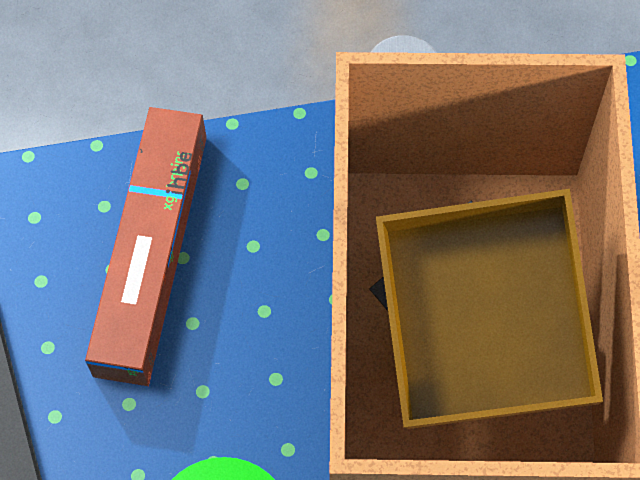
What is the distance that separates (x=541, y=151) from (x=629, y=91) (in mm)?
121

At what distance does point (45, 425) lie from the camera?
3.521 feet

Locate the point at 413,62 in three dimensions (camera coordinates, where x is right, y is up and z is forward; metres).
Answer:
(0.065, 0.123, 1.001)

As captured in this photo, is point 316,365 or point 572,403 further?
point 316,365

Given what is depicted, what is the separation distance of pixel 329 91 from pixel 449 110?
1.026m

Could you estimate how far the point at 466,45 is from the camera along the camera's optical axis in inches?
82.80

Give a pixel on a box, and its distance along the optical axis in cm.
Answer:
(147, 248), 108.9 cm

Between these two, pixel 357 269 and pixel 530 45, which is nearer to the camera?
pixel 357 269

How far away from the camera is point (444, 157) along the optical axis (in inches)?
44.32

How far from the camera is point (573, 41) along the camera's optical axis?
210.3 cm

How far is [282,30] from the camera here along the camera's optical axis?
6.949 feet

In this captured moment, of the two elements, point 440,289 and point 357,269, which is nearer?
point 440,289

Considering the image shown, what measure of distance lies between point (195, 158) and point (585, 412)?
1.172ft

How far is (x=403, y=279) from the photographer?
0.973 metres

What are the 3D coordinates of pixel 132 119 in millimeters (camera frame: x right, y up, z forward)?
(-267, 172, 2060)

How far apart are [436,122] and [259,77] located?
1035mm

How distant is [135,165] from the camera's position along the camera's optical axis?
1118 millimetres

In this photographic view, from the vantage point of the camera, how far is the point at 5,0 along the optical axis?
2.147 meters
